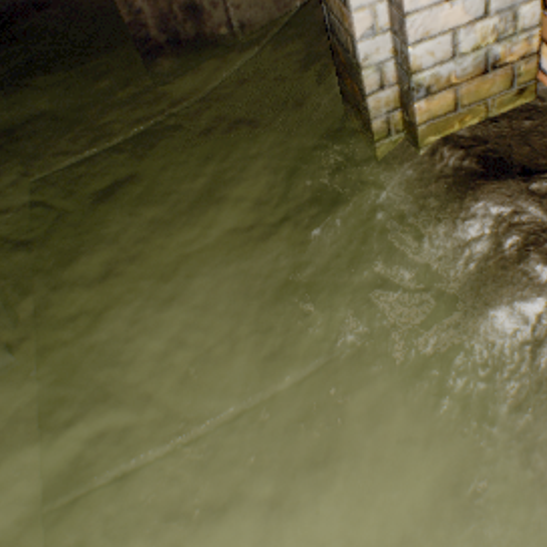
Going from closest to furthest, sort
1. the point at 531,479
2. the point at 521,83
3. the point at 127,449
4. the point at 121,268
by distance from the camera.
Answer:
the point at 531,479
the point at 521,83
the point at 127,449
the point at 121,268

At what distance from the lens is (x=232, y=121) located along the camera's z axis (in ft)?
7.41

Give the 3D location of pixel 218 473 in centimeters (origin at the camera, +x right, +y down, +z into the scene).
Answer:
(-12, 45, 164)

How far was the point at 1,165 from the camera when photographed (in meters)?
2.64

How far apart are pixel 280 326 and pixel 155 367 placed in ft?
1.20

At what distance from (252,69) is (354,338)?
1.19 m

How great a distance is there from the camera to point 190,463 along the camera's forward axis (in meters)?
1.68

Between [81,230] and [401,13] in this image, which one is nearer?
[401,13]

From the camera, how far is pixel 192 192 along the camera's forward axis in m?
2.18

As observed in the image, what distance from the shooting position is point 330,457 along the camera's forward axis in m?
1.54

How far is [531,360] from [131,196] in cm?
147

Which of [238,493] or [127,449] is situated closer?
[238,493]

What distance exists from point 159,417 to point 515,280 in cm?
96

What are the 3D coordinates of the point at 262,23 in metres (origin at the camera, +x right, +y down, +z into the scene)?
(-0.04, -0.91, 2.22)

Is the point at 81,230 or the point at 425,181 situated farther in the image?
the point at 81,230

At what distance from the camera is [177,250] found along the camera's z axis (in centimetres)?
206

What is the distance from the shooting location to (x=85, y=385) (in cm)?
190

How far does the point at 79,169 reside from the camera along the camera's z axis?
2456 millimetres

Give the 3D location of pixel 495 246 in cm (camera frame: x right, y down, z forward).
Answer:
(51, -7, 144)

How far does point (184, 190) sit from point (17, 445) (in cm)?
89

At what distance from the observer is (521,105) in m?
1.63

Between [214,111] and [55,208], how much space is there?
0.66 meters

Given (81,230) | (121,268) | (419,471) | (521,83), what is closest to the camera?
(419,471)
